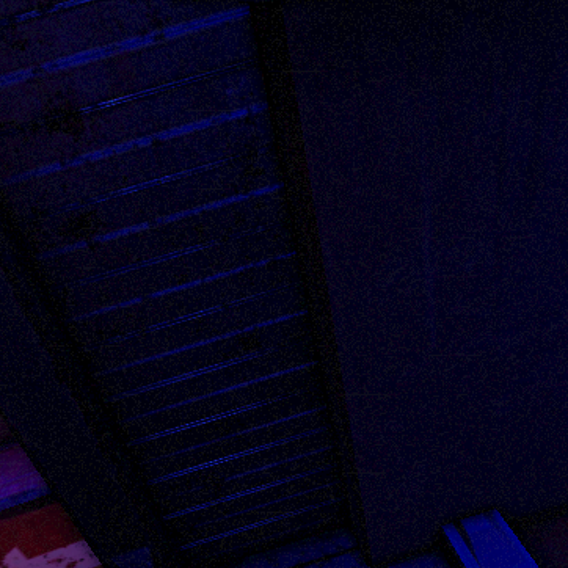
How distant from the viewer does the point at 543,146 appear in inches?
85.5

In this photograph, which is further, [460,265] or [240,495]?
[240,495]

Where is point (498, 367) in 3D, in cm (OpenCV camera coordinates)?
(110, 44, 275)

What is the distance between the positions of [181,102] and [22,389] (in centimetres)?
149

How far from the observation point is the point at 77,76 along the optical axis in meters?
1.89

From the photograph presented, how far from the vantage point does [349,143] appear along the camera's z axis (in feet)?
6.36

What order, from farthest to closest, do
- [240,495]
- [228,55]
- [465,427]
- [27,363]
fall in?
[240,495] → [465,427] → [27,363] → [228,55]

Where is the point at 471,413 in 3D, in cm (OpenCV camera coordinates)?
(101, 72, 287)

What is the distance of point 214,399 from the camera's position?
2.82 metres

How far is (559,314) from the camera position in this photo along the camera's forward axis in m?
2.67

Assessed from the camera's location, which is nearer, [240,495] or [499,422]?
[499,422]

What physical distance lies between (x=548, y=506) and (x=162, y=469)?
8.50 feet

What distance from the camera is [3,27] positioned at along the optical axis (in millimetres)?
1754

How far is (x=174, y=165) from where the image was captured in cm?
215

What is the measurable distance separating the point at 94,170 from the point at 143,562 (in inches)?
95.9

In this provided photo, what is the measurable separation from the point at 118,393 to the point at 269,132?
1.56 meters

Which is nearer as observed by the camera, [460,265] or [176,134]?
[176,134]

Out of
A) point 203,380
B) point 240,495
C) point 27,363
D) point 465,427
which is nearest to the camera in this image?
point 27,363

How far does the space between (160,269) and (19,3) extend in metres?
1.17

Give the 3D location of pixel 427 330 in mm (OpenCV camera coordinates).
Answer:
(673, 227, 2493)

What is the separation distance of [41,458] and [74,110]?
172 centimetres

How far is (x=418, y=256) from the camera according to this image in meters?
2.27

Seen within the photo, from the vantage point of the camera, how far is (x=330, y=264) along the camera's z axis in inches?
85.4
